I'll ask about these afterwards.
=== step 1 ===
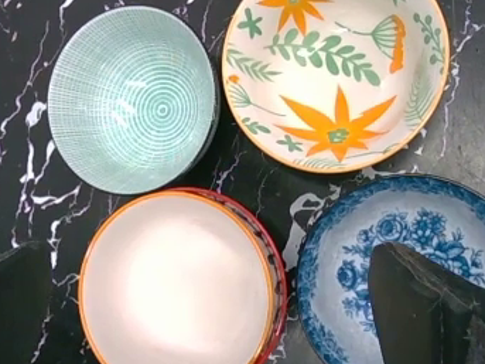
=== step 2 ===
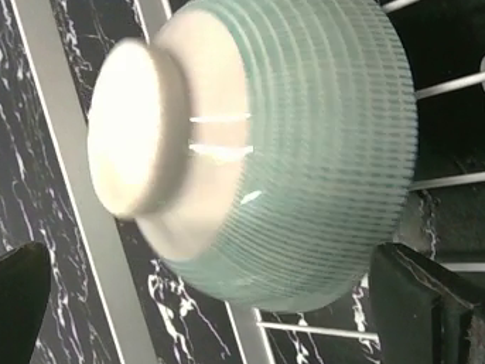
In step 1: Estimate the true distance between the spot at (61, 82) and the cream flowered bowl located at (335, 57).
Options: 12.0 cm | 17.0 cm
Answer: 17.0 cm
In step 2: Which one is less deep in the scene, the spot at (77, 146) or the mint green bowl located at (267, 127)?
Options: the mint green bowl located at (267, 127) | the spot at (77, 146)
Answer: the mint green bowl located at (267, 127)
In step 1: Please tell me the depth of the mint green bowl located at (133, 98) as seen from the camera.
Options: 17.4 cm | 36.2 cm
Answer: 36.2 cm
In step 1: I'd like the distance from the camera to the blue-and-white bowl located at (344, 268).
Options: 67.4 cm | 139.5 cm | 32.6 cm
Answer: 32.6 cm
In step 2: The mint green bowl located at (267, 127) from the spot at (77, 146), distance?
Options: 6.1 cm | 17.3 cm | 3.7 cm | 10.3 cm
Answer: 10.3 cm
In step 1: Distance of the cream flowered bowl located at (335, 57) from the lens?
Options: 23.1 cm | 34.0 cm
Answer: 34.0 cm
